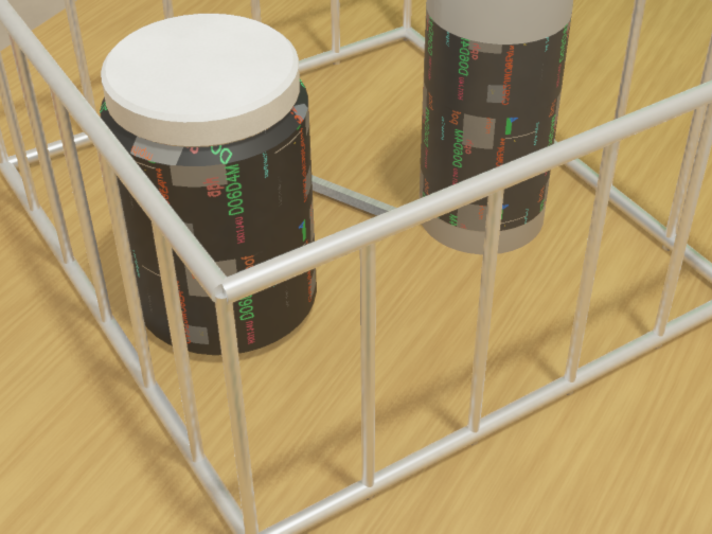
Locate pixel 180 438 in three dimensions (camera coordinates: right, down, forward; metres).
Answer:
(-0.071, 0.070, 0.463)

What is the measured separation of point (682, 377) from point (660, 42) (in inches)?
11.12

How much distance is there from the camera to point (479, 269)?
21.62 inches

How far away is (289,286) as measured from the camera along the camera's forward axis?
49.3 centimetres

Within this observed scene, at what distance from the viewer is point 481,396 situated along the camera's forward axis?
450mm

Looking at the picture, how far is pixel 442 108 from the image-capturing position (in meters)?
0.512

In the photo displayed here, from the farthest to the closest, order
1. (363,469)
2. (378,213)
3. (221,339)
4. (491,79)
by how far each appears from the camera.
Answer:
1. (378,213)
2. (491,79)
3. (363,469)
4. (221,339)

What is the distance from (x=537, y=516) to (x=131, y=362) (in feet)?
0.607

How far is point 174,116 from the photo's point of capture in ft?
1.381

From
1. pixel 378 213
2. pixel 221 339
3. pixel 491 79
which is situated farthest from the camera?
pixel 378 213

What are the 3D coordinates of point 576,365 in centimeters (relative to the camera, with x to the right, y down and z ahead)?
(9.3, 4.1, 47.7)

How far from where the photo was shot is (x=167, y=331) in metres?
0.499

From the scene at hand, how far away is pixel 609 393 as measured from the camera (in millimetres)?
490

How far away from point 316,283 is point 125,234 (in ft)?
0.402

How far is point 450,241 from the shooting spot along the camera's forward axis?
558 mm

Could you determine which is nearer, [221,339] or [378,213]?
[221,339]

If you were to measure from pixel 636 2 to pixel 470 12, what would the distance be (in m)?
0.090

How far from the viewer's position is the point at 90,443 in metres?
0.472

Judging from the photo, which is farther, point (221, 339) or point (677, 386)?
point (677, 386)

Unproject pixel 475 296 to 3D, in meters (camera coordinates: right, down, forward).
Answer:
(0.056, 0.014, 0.535)

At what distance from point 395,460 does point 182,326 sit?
11.4cm

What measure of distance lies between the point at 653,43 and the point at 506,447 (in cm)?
33.8
